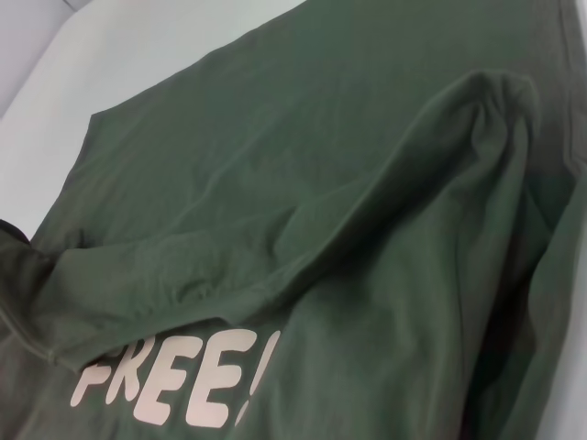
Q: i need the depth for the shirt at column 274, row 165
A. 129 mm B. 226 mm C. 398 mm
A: C
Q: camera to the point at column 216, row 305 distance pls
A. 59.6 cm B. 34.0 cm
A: B
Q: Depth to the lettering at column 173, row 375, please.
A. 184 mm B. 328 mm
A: B
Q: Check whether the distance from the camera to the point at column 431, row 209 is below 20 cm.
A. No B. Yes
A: A
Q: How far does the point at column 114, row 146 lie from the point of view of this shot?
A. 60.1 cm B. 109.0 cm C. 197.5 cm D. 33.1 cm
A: A
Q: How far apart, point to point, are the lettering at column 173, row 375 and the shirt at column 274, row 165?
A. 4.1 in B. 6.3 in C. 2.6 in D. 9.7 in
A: B
